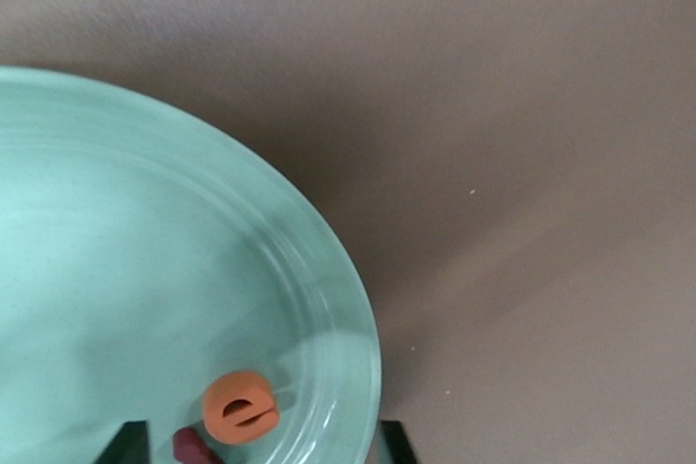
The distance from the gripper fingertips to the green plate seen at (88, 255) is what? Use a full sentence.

Distance from the claw tips to the green plate seen at (88, 255) is estimated at 8.0 centimeters.

